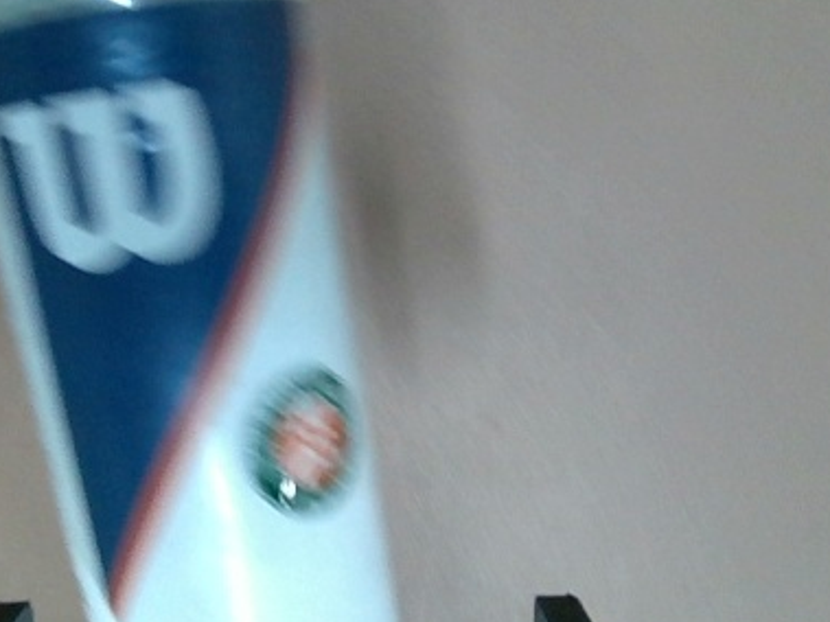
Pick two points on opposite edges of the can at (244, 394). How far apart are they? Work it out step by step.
Real span ≈ 6.2 cm
Opposite edges: (42, 435), (358, 372)
Apparent span = √((358 - 42)² + (435 - 372)²) = 322 px
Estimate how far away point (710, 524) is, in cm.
24.6
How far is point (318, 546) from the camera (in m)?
0.164
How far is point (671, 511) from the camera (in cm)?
24.5
